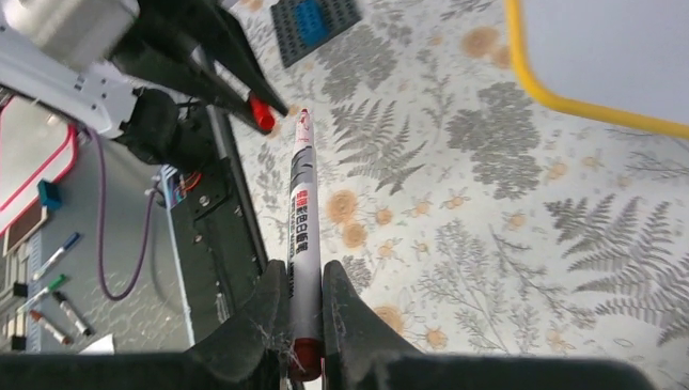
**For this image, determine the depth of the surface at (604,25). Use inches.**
~10.7 in

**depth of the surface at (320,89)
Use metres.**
~0.624 m

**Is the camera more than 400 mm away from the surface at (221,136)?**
yes

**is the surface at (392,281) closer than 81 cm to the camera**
yes

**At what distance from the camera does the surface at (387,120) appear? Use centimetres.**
~55.3 cm

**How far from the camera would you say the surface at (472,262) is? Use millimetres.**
~447 mm

